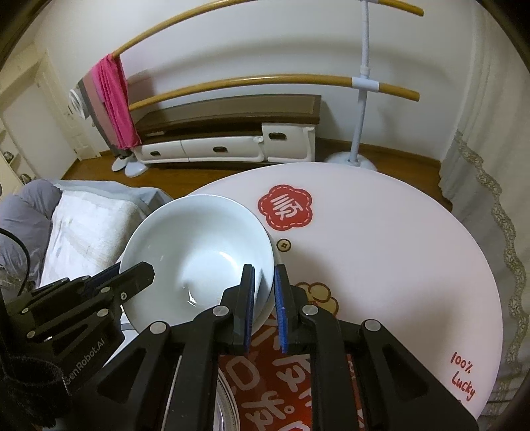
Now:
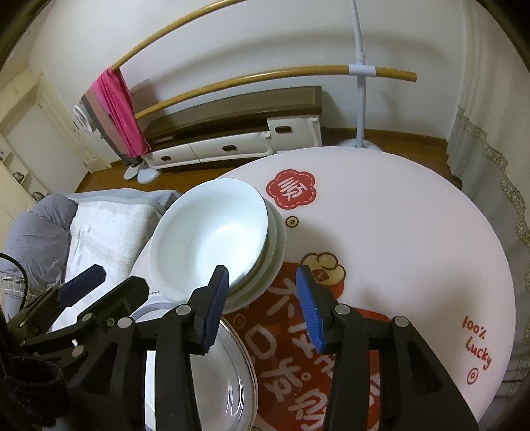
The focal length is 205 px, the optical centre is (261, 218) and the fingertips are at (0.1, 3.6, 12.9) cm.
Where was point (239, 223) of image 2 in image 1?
[229, 248]
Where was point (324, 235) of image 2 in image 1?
[317, 262]
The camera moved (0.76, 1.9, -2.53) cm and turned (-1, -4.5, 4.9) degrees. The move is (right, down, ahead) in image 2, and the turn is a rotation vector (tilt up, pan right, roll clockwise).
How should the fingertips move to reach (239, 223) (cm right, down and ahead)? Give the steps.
Match in image 1: (229, 248)
Lens distortion: small
Without the rotation = (229, 248) rotated by (1, 4.5, -4.9) degrees = (248, 246)
Disparity in y = 246 - 223 = 23 px
Pixels from centre = 246 - 218 = 28 px
Depth = (focal length · move down - pixels from centre · move ahead) / disparity = (205 · 1.9 - 28 · (-2.53)) / 23 = (389.5 - (-70.84)) / 23 = 460.34 / 23 = 20.0 cm
Right of the camera = (x - centre x) · depth / focal length = (239 - 261) · 20.0 / 205 = -2.1 cm
Down from the camera = (y - centre y) · depth / focal length = (223 - 218) · 20.0 / 205 = 0.5 cm
From the fingertips = (right, down, depth) - fingertips = (-2.1, 0.5, 20.0) - (0.1, 3.6, 12.9) = (-2.2, -3.1, 7.1) cm
If I closed now, would that point be between the fingertips? no
